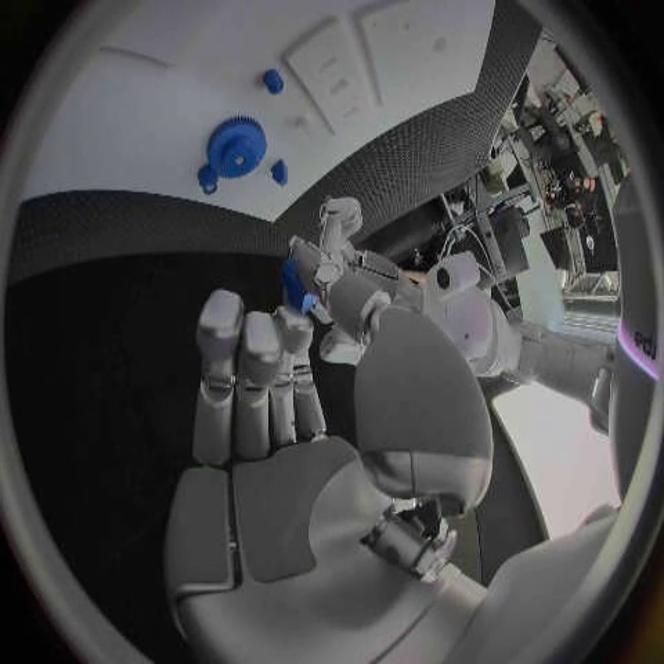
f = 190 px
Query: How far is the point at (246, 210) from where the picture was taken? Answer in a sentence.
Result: The point at (246, 210) sits about 25.0 cm away.
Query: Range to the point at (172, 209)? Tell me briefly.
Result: 16.2 cm, roughly.
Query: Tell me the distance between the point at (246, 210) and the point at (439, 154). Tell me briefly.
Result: approx 39.8 cm
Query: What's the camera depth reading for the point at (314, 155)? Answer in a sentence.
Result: The depth is 20.9 cm.
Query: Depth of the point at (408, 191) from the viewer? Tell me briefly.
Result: Approximately 42.2 cm.
